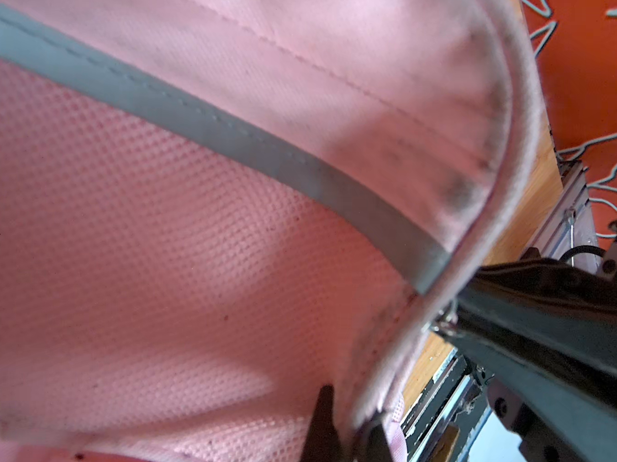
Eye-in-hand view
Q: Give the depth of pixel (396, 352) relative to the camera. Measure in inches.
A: ~3.0 in.
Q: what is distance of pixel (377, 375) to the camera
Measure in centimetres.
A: ~7.5 cm.
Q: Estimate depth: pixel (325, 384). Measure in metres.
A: ~0.100 m.
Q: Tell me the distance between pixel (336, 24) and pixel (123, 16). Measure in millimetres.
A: ~44 mm.
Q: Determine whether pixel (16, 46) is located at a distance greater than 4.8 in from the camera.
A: No.
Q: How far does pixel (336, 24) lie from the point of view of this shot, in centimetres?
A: ~6.6 cm.
